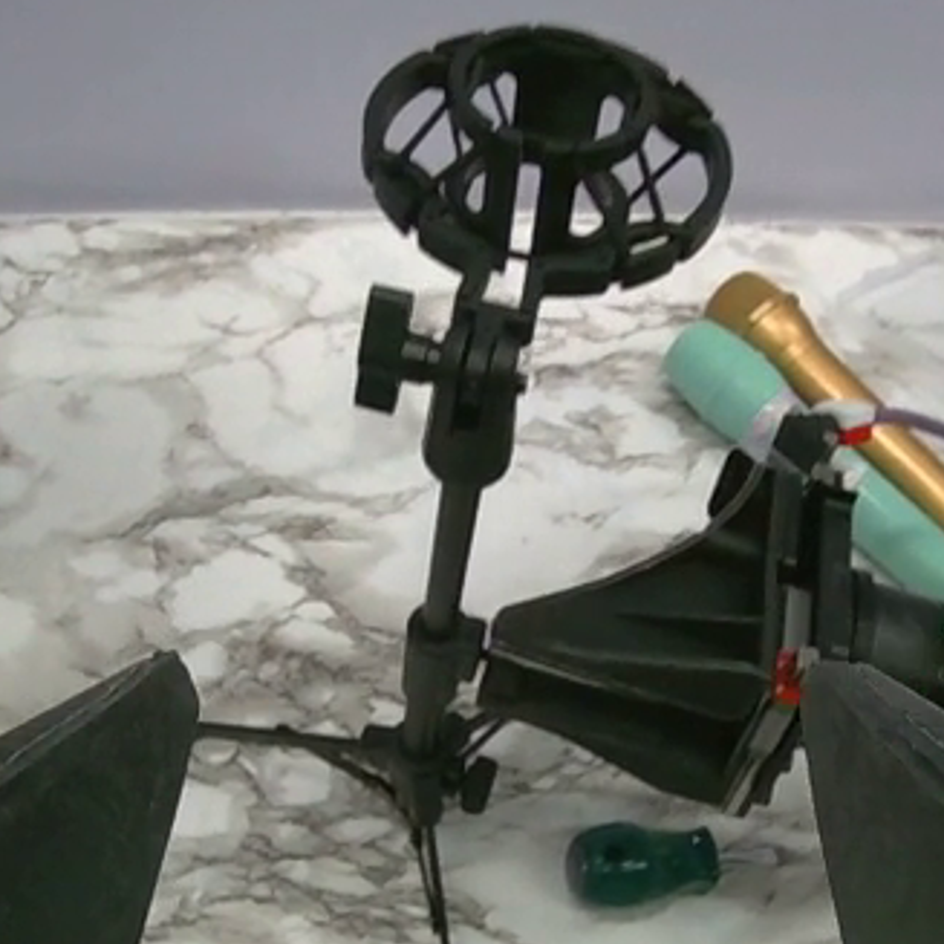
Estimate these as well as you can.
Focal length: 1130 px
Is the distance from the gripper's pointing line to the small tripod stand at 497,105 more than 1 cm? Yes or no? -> yes
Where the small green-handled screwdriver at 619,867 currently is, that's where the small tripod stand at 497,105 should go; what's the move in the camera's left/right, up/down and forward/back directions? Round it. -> 4 cm right, 24 cm down, 13 cm forward
